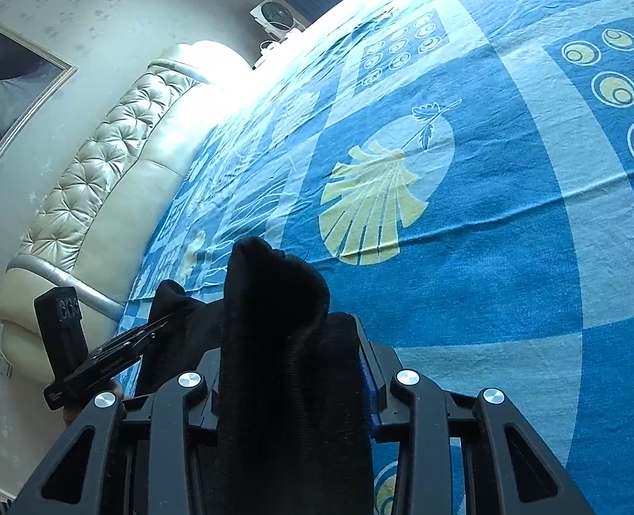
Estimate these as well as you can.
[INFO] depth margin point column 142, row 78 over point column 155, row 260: 359 millimetres
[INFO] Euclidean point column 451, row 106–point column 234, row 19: 2669 millimetres
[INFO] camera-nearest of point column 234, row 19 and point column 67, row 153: Point column 67, row 153
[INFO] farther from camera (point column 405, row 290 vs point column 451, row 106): Point column 451, row 106
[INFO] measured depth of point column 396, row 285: 156 millimetres
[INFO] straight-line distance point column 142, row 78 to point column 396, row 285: 1732 millimetres
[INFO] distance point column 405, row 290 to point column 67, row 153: 1664 millimetres
